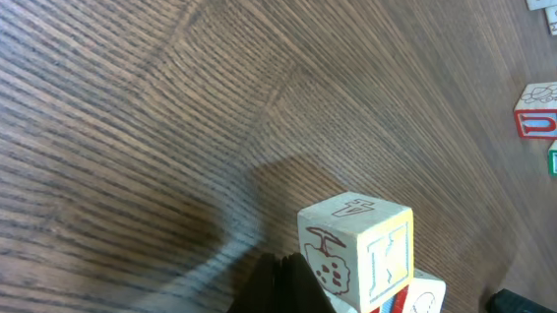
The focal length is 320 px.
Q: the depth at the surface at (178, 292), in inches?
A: Approximately 3.9 in.
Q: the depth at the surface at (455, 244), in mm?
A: Depth: 200 mm.
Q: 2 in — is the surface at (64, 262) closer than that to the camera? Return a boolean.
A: False
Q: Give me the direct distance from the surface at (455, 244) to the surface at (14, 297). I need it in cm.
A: I get 21.5 cm.
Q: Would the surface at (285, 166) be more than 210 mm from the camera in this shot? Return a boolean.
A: False
